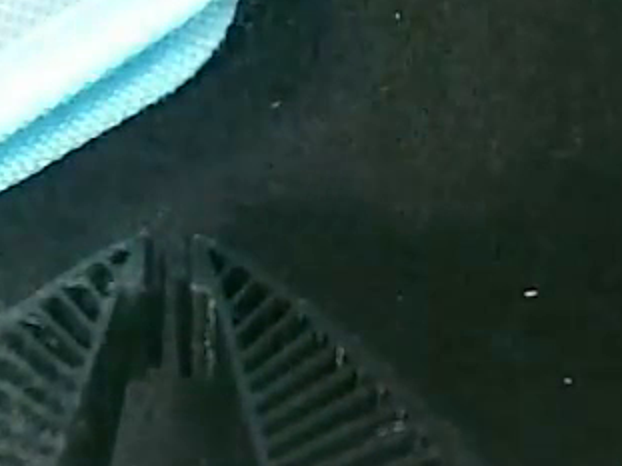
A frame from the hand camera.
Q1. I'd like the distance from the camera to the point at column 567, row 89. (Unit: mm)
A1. 144

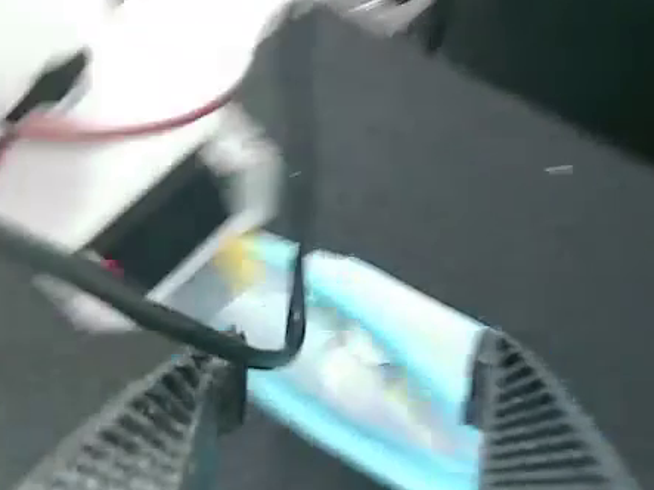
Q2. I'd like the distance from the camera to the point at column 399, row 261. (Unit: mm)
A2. 392

